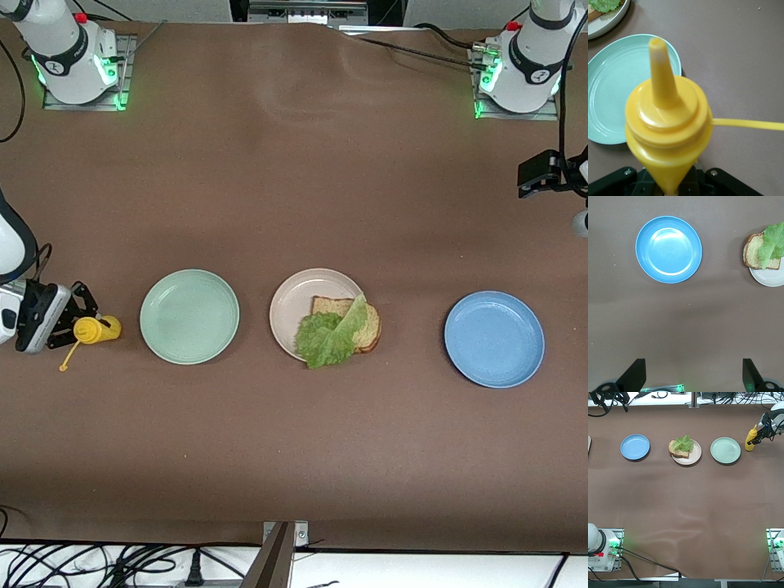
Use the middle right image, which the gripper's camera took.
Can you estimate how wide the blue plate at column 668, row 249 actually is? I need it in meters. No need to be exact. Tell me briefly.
The blue plate at column 668, row 249: about 0.20 meters.
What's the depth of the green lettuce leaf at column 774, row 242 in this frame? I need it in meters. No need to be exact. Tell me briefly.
Estimated at 0.49 meters.
